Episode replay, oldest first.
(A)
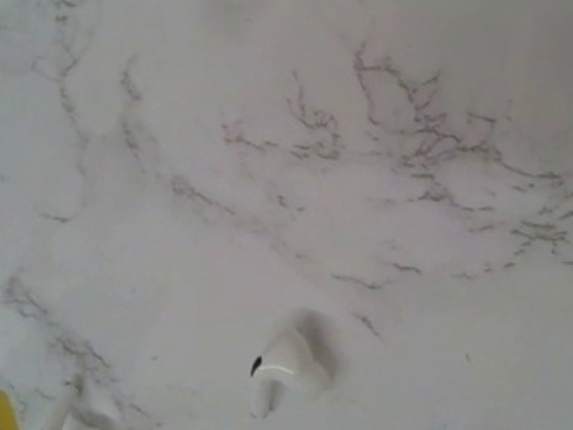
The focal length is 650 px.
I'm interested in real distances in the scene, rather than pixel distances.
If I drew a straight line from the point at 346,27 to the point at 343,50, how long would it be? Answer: ~0.8 centimetres
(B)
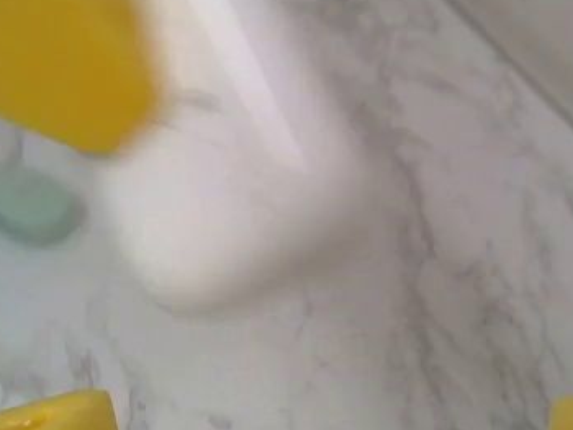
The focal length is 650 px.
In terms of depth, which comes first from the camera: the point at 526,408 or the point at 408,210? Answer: the point at 526,408
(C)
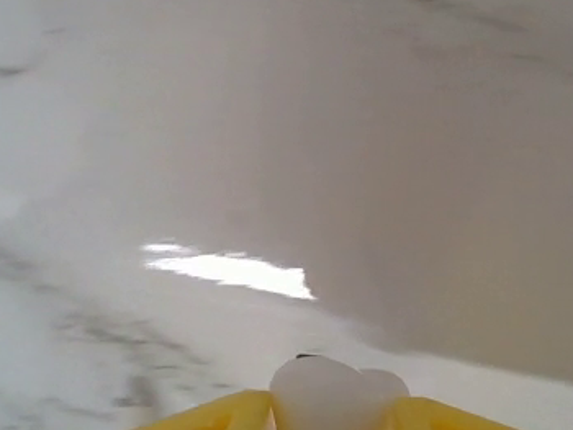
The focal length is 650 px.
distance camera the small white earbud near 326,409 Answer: ~9.7 centimetres
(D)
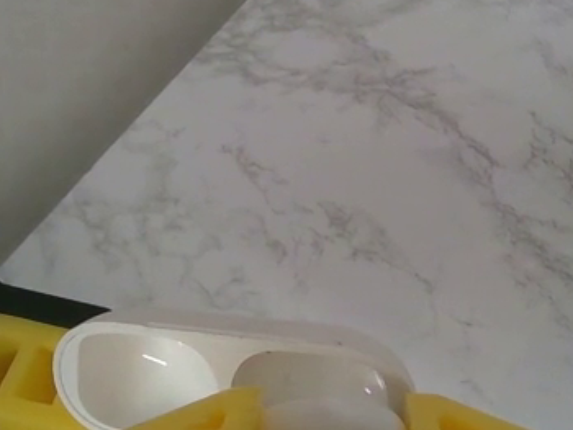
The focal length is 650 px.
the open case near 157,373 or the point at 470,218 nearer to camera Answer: the open case near 157,373
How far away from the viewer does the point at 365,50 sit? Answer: ~61.9 centimetres
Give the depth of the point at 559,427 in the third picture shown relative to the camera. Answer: ~10.3 centimetres
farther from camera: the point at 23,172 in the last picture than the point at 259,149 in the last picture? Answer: yes
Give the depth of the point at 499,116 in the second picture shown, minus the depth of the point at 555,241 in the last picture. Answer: 18.5 centimetres
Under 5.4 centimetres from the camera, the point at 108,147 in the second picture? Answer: no
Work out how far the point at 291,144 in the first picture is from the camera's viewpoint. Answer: ~21.8 centimetres
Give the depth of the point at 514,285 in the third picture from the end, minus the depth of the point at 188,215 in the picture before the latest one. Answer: 36.0 centimetres
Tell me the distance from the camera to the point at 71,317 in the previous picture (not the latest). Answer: ~13.0 centimetres
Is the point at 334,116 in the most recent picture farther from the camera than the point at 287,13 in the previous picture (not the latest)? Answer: yes
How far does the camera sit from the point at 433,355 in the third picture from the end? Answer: ~41.8 centimetres
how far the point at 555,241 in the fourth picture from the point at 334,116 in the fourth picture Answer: ~23.7 centimetres
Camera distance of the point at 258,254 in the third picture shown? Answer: ~11.0 centimetres
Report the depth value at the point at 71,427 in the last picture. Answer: ~12.3 centimetres
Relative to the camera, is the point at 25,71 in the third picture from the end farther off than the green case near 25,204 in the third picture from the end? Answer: no
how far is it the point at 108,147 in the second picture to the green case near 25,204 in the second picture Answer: ~33.9 centimetres
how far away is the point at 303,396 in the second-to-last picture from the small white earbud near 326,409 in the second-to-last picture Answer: ~0.4 centimetres
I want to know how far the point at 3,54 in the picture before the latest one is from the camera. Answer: ~11.2 centimetres
